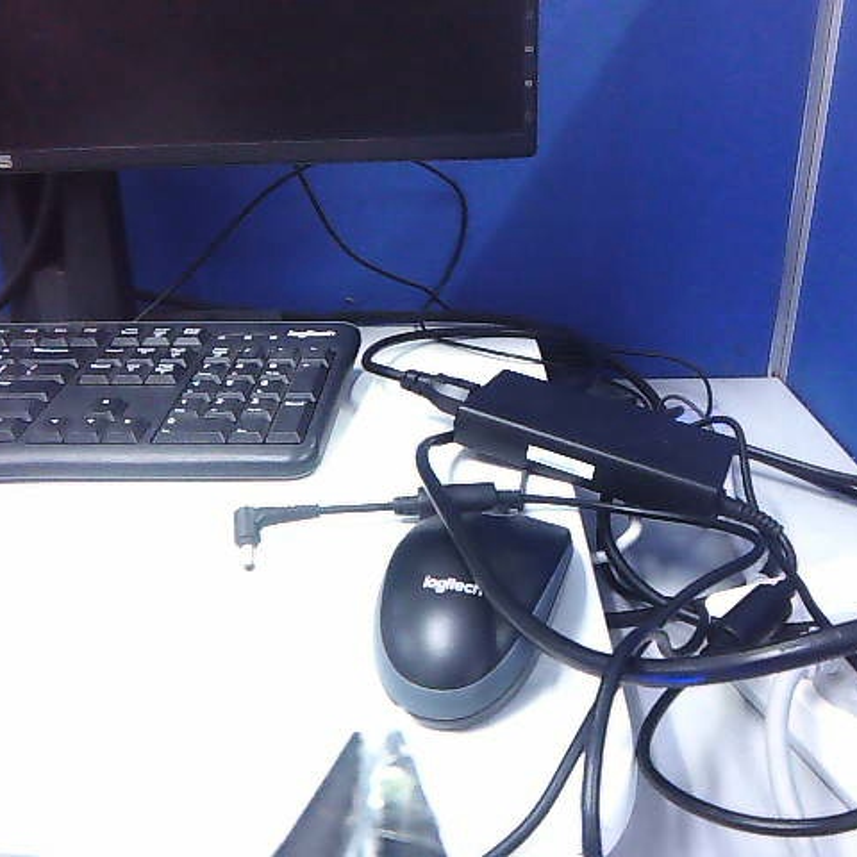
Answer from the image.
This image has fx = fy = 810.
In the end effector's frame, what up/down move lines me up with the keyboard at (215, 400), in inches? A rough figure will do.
It's 5 in down.
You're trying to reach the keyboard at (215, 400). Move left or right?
Left, no doubt.
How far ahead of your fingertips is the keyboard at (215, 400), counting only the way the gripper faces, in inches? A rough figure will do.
Something like 12 in.
